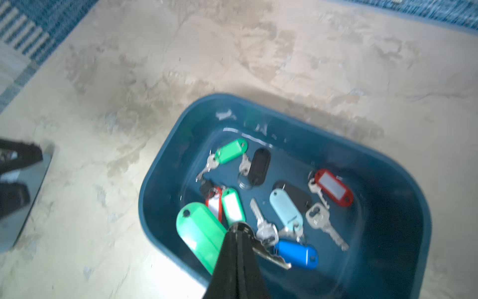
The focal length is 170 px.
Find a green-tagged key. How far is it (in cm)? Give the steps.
Location: (231, 201)
Opposite edges: (223, 208), (241, 203)
Size in the image = sqrt((241 - 223)^2 + (208 - 203)^2) = 19 px
True size: about 2.4 cm
Depth = focal length * true size / size in the image = 170 * 2.4 / 19 = 21.5 cm
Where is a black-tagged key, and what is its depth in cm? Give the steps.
Location: (261, 160)
Opposite edges: (253, 185), (264, 148)
Size in the image = sqrt((264 - 253)^2 + (185 - 148)^2) = 39 px
True size: about 5.0 cm
Depth = focal length * true size / size in the image = 170 * 5.0 / 39 = 21.8 cm
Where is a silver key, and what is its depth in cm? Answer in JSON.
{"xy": [317, 215], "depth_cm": 20.1}
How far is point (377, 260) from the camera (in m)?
0.157
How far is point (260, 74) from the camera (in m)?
0.275
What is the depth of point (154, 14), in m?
0.363
